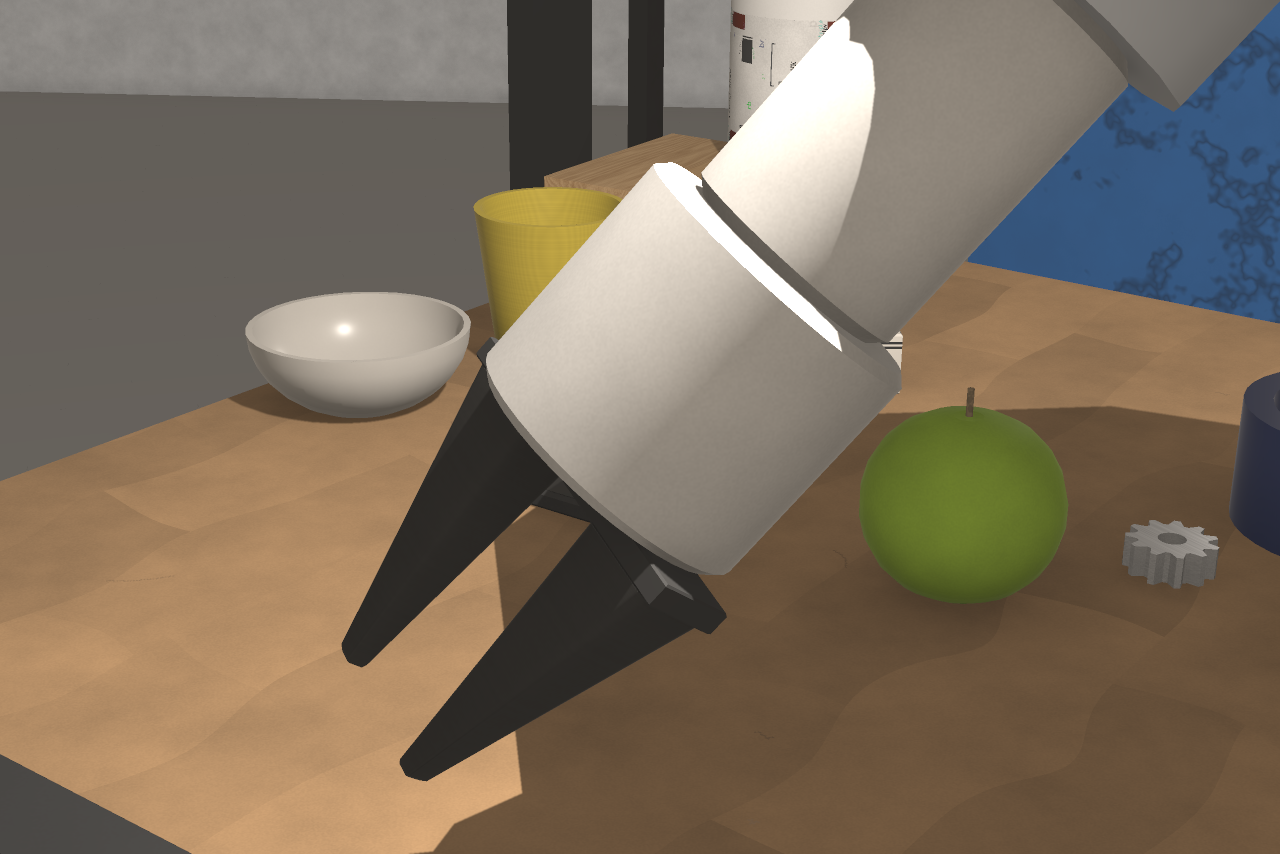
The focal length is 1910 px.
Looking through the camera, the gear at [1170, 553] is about 0.69 m away.
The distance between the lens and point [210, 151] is 3.94 m.
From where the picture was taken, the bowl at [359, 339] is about 0.89 m away.
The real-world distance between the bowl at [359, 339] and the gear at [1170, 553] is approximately 0.39 m.
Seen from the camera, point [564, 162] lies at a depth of 2.44 m.
